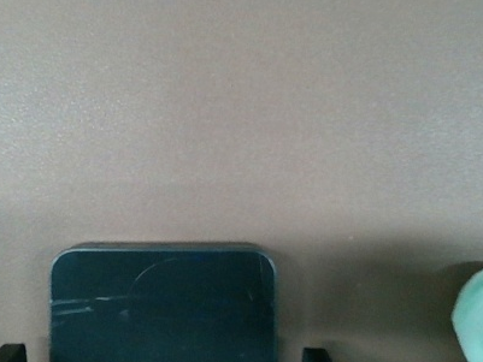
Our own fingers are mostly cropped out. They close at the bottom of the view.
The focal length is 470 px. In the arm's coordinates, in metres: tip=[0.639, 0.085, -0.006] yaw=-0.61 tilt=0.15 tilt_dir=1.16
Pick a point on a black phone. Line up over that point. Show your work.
Black phone: pixel (162, 357)
Going straight down, the gripper lands at: (168, 358)
Gap right in the image ≈ -0.001 m
Gap up in the image ≈ 0.004 m
Image right, in the arm's axes = (cos(yaw), sin(yaw)) = (cos(-0.61), sin(-0.61)) = (0.820, -0.573)
Image up, in the arm's axes = (-sin(yaw), cos(yaw)) = (0.573, 0.820)
Move = gap right × image right + gap up × image up = -0.001 × (0.820, -0.573) + 0.004 × (0.573, 0.820) = (0.001, 0.004) m
Goal = tip + move = (0.639, 0.085) + (0.001, 0.004) = (0.640, 0.089) m
Distance to move = √(0.001² + 0.004²) = 0.004 m
Lined up already (within 0.02 m)? 0.004 < 0.02, so yes
